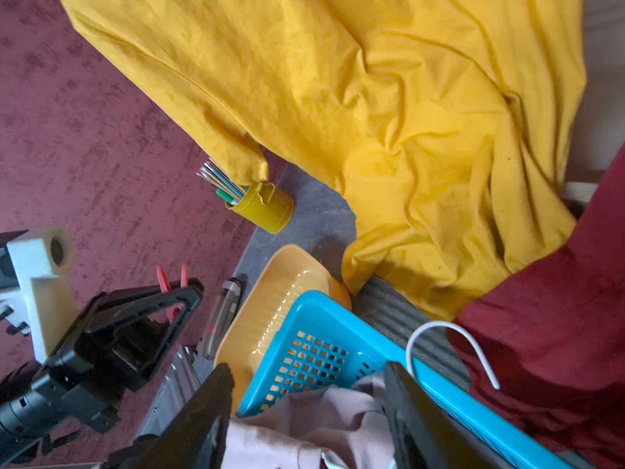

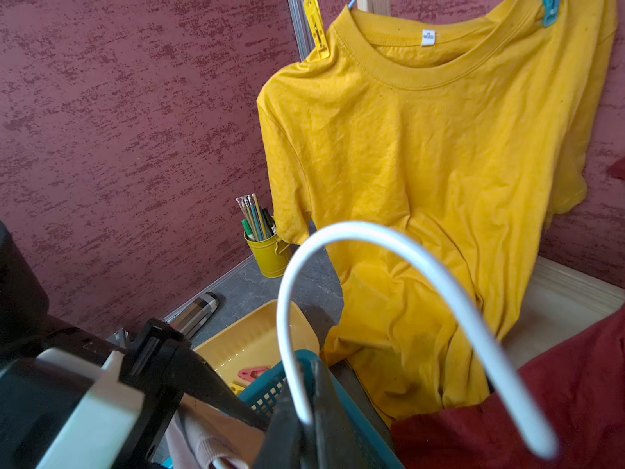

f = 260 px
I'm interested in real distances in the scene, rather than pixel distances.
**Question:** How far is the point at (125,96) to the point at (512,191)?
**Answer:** ~68.1 centimeters

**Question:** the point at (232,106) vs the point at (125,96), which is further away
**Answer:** The point at (232,106).

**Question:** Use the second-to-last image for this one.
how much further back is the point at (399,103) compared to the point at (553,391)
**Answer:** Around 13.4 centimeters, I think.

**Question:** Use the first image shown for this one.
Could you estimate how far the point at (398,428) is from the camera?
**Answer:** Close to 8.4 centimeters.

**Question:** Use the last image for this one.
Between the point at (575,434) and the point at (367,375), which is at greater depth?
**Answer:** The point at (367,375) sits farther back.

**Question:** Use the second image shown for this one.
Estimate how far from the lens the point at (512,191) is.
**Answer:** I'd say 36.7 centimeters.

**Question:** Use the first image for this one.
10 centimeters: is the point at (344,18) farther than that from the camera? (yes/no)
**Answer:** Yes.

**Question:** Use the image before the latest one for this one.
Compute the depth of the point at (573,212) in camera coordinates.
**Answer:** The point at (573,212) sits about 22.0 centimeters away.

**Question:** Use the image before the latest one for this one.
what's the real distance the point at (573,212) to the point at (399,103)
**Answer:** Roughly 19.5 centimeters in a straight line.

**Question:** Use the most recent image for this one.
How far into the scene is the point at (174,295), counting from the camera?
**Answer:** Roughly 70.7 centimeters.

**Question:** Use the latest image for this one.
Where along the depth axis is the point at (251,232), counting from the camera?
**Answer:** Its depth is about 62.8 centimeters.

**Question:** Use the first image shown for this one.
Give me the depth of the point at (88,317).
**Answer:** Approximately 20.9 centimeters.

